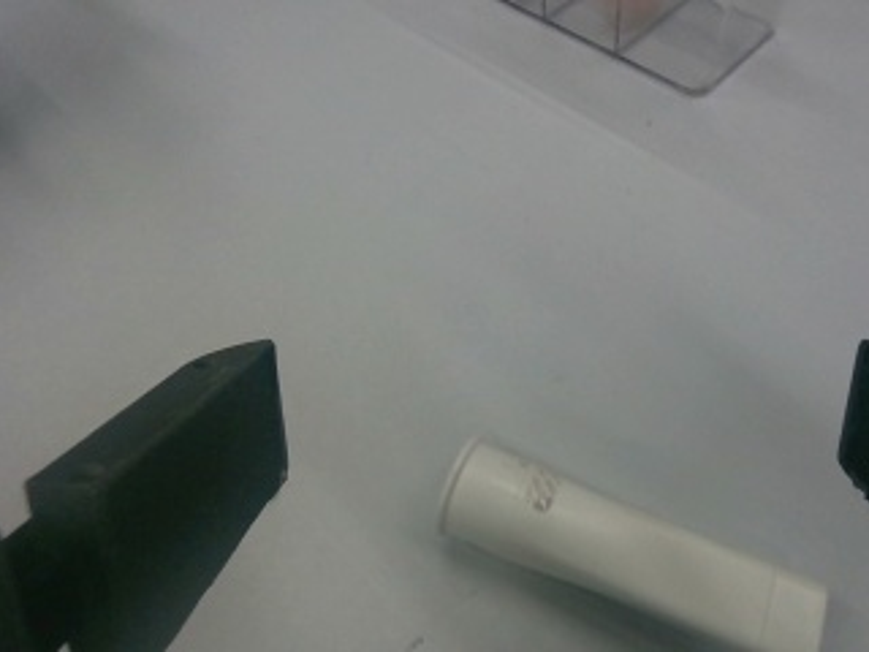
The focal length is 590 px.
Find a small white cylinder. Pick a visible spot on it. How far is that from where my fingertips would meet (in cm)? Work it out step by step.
Where the fingertips would meet: at (555, 370), depth ≈ 11.2 cm
Small white cylinder: at (628, 552), depth ≈ 13.2 cm
Ahead = object depth - fingertip depth = 13.2 - 11.2 = 2.0 cm
Right of the fingertips ≈ 1.8 cm
Down from the fingertips ≈ 4.2 cm
Total distance = √(ahead² + right² + down²) = √(2.0² + 1.8² + 4.2²) = 5.0 cm
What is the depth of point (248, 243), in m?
0.22
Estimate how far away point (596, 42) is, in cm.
25.4
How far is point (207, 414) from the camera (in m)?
0.07
